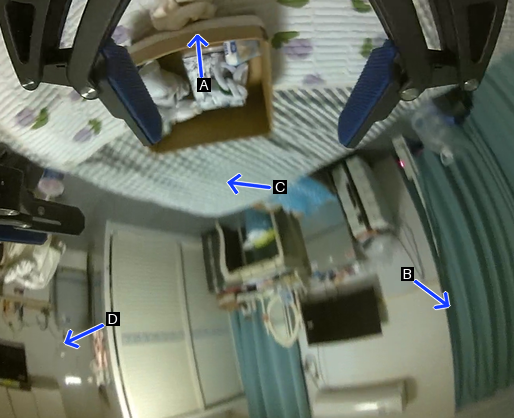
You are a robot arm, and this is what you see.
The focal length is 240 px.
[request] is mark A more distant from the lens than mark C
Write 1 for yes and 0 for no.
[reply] 0
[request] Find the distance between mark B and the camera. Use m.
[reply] ~1.37 m
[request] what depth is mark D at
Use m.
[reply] ~2.14 m
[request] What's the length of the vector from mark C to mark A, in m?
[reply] ~0.45 m
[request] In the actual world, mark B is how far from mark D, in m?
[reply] ~4.30 m
